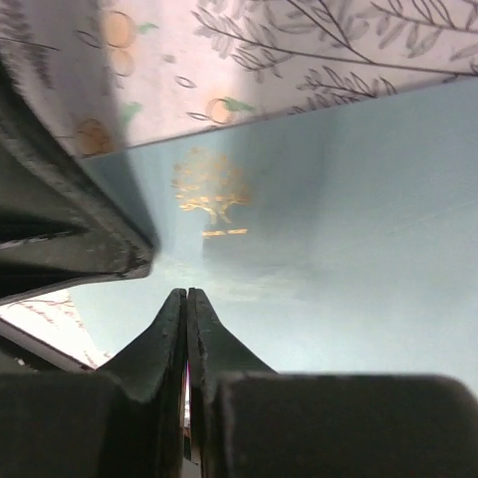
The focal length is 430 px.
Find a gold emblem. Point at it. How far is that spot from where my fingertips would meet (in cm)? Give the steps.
Where the fingertips would meet: at (187, 297), depth ≈ 14.9 cm
Gold emblem: at (208, 183), depth ≈ 15.2 cm
Forward = object depth - fingertip depth = 15.2 - 14.9 = 0.3 cm
Right of the fingertips ≈ 0.7 cm
Down from the fingertips ≈ -3.9 cm
Total distance = √(forward² + right² + down²) = √(0.3² + 0.7² + (-3.9)²) = 4.0 cm
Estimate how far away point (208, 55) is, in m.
0.127
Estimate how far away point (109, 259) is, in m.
0.164
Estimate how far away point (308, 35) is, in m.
0.111
